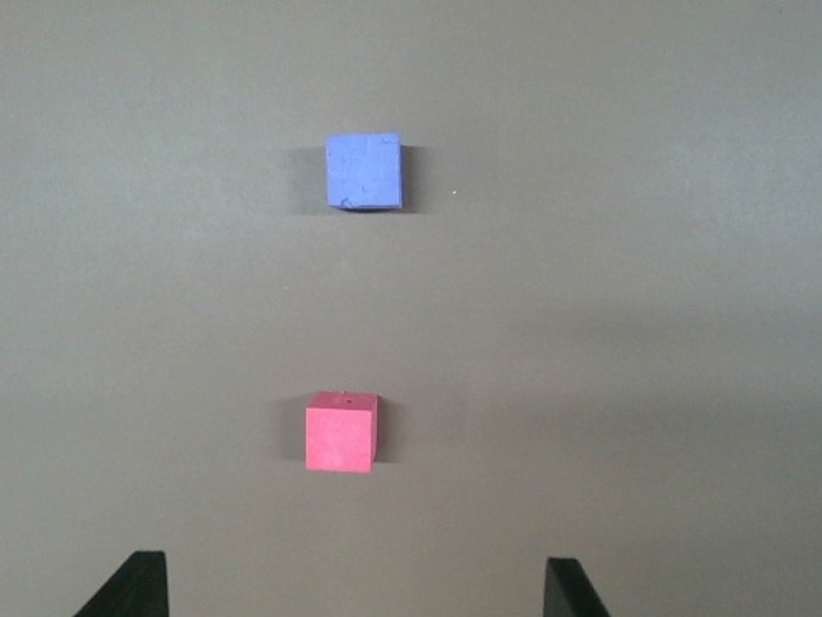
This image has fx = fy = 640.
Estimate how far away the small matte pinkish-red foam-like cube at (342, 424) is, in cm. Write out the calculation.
True span ≈ 7.5 cm
Endpoints: (342, 392), (342, 472)
Apparent span = 472 − 392 = 80 px
Distance from the camera = focal length × true span / apparent span = 640 × 7.5 / 80 = 60.0 cm
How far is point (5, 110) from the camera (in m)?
0.602
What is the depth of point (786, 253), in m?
0.590
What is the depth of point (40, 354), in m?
0.642
